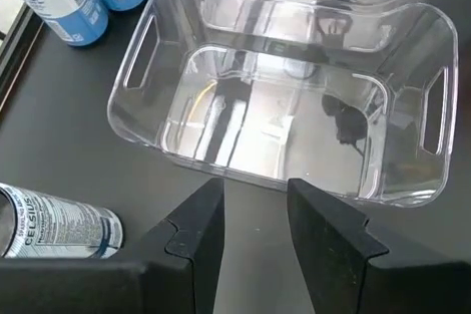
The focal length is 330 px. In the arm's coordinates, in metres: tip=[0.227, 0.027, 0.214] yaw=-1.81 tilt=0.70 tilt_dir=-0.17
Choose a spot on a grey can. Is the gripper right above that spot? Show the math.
Grey can: at (19, 223)
Spot straight below the gripper: (256, 235)
Offset right in the picture ≈ -0.135 m
Offset up in the picture ≈ -0.002 m
Picture right, in the arm's axes = (cos(yaw), sin(yaw)) = (cos(-1.81), sin(-1.81)) = (-0.237, -0.972)
Picture up, in the arm's axes = (-sin(yaw), cos(yaw)) = (0.972, -0.237)
Move = offset right × picture right + offset up × picture up = -0.135 × (-0.237, -0.972) + (-0.002) × (0.972, -0.237) = (0.030, 0.132) m
Goal = tip + move = (0.227, 0.027) + (0.030, 0.132) = (0.257, 0.159) m
Distance to move = √(0.030² + 0.132²) = 0.135 m
Lined up (within 0.02 m)? 0.135 ≥ 0.02, so no
